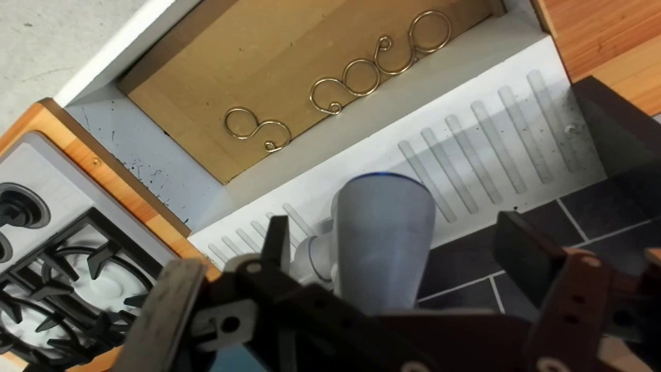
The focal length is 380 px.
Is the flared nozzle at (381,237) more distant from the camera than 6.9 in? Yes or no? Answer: yes
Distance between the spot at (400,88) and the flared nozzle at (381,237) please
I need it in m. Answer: That's roughly 0.145 m.
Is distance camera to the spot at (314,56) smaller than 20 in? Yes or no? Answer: yes
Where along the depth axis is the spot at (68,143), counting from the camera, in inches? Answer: I'd say 12.4 in.
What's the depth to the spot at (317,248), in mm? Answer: I'd say 274 mm.
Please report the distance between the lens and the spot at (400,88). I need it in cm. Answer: That's 31.9 cm.
